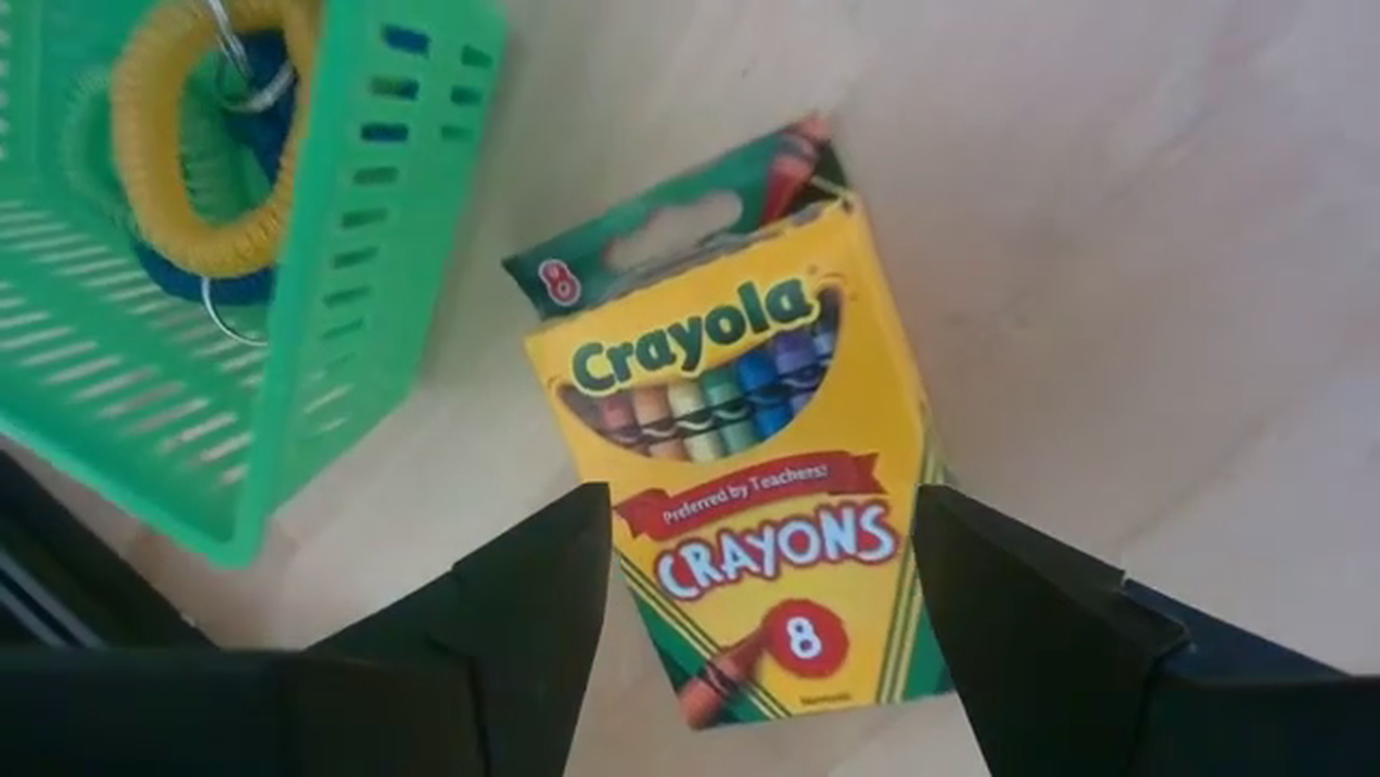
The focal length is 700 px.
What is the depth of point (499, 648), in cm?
6.3
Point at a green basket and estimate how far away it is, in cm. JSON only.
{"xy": [188, 419], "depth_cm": 14.0}
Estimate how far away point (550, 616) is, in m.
0.076
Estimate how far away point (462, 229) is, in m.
0.153
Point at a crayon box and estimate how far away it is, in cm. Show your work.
Pixel: (721, 352)
Opposite edges: (657, 188), (872, 704)
Apparent size = sqrt((872 - 657)^2 + (704 - 188)^2) = 559 px
Real size ≈ 11.4 cm
Distance = focal length * real size / apparent size = 700 * 11.4 / 559 = 14.3 cm
